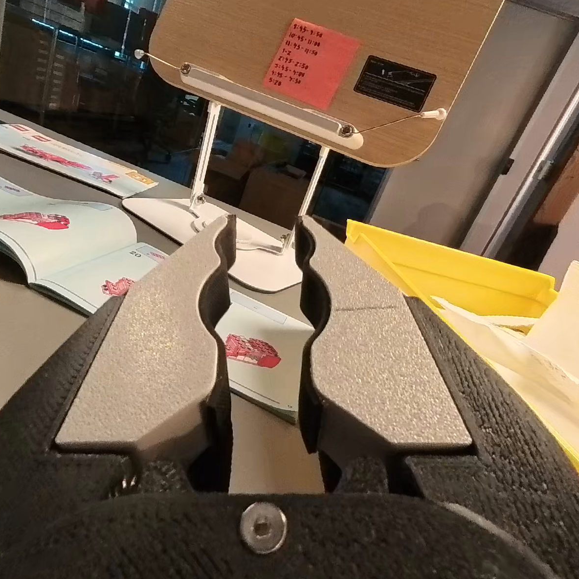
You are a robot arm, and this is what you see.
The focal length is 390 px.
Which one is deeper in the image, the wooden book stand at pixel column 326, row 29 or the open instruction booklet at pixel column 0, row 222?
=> the wooden book stand
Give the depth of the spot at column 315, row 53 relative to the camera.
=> about 15.5 inches
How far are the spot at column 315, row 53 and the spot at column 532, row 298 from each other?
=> about 12.7 inches
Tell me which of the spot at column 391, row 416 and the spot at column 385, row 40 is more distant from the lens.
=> the spot at column 385, row 40
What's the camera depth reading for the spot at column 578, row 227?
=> about 163.5 inches
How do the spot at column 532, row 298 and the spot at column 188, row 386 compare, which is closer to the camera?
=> the spot at column 188, row 386
